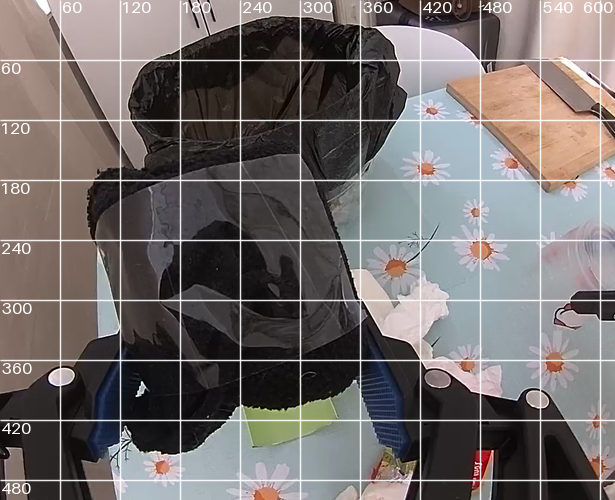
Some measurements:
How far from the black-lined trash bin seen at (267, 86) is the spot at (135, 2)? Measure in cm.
94.4
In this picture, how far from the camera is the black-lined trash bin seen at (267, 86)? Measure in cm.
44.9
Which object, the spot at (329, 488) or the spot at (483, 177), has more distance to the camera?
spot at (483, 177)
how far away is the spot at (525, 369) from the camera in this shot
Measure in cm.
31.0
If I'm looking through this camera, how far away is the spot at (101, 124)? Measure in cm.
122.7
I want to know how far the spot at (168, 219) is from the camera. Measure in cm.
8.0
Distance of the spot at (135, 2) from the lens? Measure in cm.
94.3
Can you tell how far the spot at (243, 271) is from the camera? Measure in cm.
8.2
